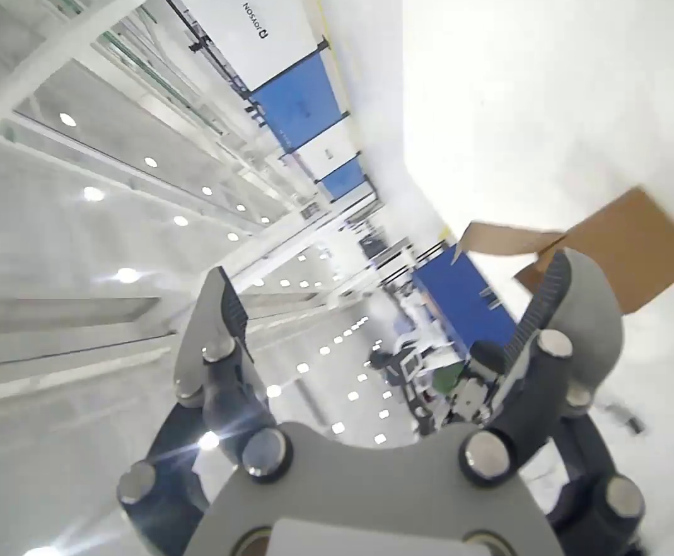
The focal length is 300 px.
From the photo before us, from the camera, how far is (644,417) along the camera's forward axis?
1.450 ft

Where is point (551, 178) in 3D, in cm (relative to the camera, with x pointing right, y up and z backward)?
(26.5, 12.1, -32.8)

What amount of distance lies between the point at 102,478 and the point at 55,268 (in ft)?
7.579

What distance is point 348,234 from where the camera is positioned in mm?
6788

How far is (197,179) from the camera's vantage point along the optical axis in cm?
547.0

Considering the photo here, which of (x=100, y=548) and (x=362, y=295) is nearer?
(x=100, y=548)

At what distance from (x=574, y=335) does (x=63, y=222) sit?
495.4 centimetres

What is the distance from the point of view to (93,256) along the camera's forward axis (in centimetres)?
404.4

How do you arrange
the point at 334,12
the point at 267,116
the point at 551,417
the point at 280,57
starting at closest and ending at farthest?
the point at 551,417 → the point at 334,12 → the point at 280,57 → the point at 267,116

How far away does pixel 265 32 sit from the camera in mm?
2906

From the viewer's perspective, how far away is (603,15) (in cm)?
16.4

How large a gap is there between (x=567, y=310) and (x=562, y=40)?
0.906ft

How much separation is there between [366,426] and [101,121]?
268.58 inches

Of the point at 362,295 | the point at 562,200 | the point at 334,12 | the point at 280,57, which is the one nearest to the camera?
the point at 562,200

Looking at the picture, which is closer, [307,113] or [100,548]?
[100,548]

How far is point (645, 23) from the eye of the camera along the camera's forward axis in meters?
0.144

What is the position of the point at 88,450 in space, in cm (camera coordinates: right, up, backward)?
(-260.7, -181.4, -340.8)

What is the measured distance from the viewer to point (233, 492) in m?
0.058

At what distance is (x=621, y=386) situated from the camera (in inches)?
18.03

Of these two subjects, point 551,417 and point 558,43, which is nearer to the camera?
point 551,417

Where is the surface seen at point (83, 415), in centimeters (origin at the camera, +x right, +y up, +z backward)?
(-281.4, -152.9, -361.5)

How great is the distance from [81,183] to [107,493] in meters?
3.550

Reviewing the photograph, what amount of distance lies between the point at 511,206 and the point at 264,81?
3.875 metres
